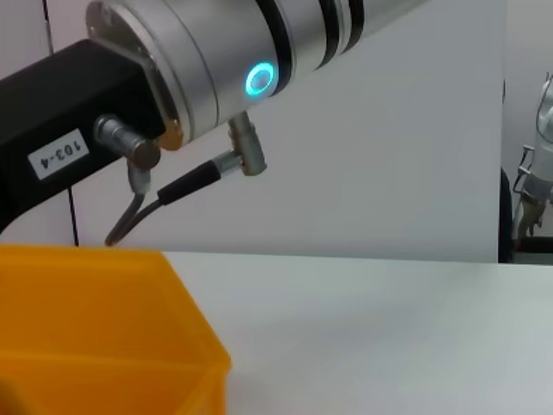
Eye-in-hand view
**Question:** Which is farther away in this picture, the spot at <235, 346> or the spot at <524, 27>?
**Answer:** spot at <524, 27>

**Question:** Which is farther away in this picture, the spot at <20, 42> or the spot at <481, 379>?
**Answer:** spot at <20, 42>

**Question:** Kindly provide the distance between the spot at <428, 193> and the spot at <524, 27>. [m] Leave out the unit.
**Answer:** 1.75

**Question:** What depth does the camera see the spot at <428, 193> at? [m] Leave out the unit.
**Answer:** 0.76

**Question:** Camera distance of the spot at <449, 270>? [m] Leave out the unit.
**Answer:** 0.73

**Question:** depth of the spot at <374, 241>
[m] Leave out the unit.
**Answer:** 0.78

